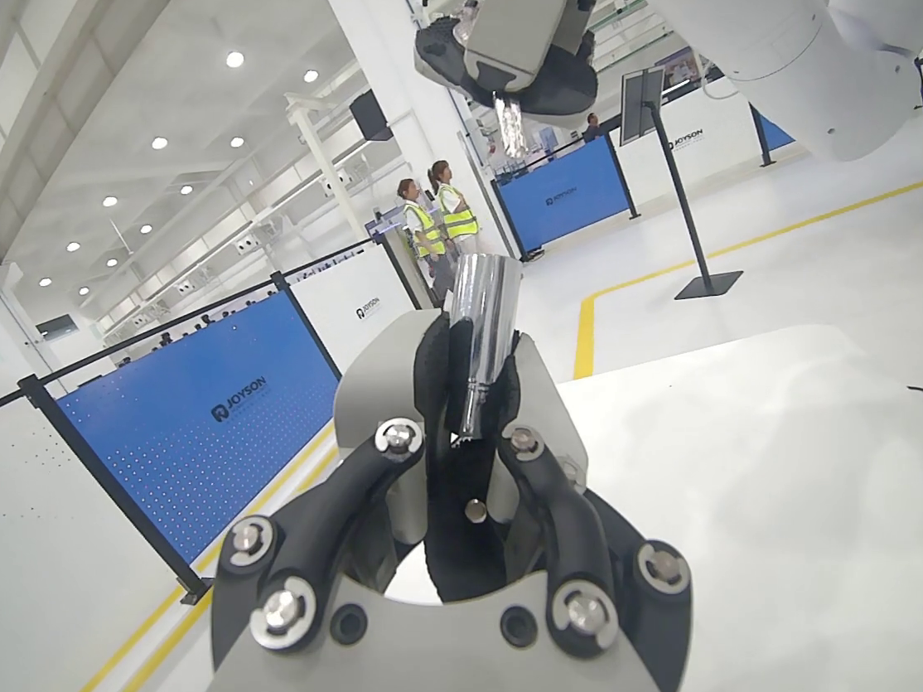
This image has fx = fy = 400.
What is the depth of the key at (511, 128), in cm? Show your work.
Actual size ≈ 1.7 cm
Edge pixels: (505, 97), (518, 157)
Apparent size = √((518 - 505)² + (157 - 97)²) = 61 px
Depth = focal length · actual size / apparent size = 400 · 1.7 / 61 = 11.1 cm
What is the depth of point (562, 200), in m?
4.961
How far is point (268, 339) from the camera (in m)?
2.551
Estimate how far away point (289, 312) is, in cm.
275.4
